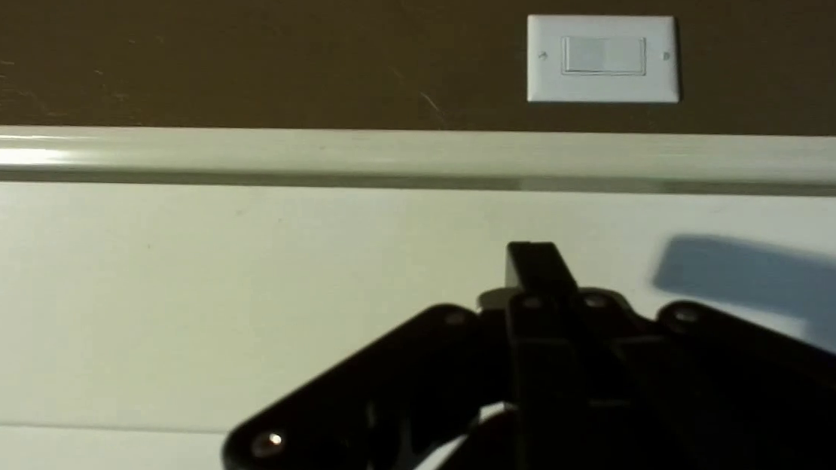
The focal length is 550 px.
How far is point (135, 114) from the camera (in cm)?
45.8
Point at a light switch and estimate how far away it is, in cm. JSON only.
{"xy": [604, 58], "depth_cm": 45.7}
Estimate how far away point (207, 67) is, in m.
0.464
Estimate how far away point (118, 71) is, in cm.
46.5
